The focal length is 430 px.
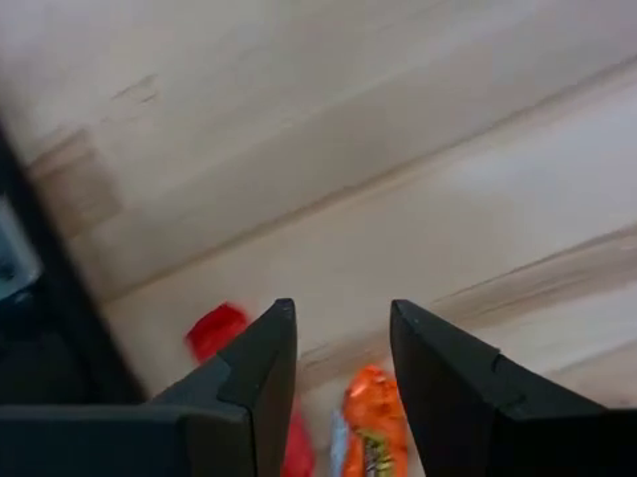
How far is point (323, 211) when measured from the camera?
0.584 ft

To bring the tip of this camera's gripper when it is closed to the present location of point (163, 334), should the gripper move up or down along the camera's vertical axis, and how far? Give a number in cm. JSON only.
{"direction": "down", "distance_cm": 2.4}

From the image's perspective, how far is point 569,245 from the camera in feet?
0.564

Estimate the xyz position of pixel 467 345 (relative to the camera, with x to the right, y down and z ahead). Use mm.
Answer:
(27, 20, 80)

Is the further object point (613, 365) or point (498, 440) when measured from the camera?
point (613, 365)

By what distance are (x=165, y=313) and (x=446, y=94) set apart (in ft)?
0.494

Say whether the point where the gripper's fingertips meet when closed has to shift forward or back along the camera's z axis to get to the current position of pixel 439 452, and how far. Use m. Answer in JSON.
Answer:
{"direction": "back", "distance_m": 0.033}

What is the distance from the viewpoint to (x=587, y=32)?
6.22 inches

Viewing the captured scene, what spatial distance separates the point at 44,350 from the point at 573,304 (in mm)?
209

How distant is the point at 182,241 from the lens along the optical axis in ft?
0.609

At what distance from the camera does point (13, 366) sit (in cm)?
14.6

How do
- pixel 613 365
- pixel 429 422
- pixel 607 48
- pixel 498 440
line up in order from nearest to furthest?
1. pixel 498 440
2. pixel 429 422
3. pixel 607 48
4. pixel 613 365

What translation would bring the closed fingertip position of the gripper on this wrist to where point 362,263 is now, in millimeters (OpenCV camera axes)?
(12, -10, 71)

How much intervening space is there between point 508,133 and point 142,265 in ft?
0.531

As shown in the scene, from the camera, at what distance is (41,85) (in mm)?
179

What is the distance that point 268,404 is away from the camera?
2.72 inches

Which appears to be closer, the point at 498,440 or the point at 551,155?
the point at 498,440

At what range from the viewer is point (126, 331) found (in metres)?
0.195

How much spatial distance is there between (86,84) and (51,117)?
0.073 feet

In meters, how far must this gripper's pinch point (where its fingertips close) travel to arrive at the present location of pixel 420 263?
0.078

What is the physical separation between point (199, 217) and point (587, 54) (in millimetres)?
162

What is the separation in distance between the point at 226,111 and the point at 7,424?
0.156 meters

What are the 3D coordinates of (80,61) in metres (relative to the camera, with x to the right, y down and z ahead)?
(-0.099, -0.074, 0.175)

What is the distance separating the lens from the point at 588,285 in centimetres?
17.4

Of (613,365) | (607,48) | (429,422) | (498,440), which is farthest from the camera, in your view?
(613,365)

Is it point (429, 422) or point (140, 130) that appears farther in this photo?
point (140, 130)

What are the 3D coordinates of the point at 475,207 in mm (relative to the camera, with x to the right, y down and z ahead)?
(62, -12, 172)
